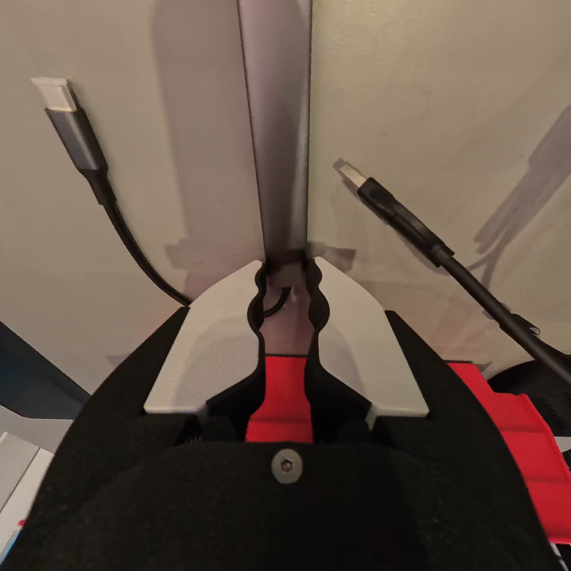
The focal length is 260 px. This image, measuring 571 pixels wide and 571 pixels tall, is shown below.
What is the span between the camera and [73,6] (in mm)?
79

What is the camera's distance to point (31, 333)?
20.2cm

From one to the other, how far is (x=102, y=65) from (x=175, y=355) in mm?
99

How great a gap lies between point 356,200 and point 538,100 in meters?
0.069

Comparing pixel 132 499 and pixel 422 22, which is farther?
pixel 422 22

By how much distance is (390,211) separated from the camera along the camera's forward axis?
91 mm

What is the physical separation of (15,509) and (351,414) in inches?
142.19

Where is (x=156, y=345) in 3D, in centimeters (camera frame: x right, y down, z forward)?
(-3.8, 1.8, 8.0)

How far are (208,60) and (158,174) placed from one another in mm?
48

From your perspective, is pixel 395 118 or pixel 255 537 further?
pixel 395 118

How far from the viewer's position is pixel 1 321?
0.193m

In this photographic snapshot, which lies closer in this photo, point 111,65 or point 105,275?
point 111,65

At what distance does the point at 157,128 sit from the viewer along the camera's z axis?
10.1 cm

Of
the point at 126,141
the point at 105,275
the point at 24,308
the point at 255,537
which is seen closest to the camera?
the point at 255,537

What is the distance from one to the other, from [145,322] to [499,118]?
21.8 centimetres

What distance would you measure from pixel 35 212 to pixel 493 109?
20.0 cm

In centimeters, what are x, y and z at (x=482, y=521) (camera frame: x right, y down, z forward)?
(3.2, 3.8, 4.3)

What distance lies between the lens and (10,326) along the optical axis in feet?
0.649

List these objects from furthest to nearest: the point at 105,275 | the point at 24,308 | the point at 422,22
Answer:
the point at 24,308 → the point at 105,275 → the point at 422,22

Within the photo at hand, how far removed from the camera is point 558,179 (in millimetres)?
108

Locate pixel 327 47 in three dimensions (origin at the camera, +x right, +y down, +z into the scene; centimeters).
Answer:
(1.3, -7.6, 8.3)

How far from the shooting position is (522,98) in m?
0.089

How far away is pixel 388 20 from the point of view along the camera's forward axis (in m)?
0.078
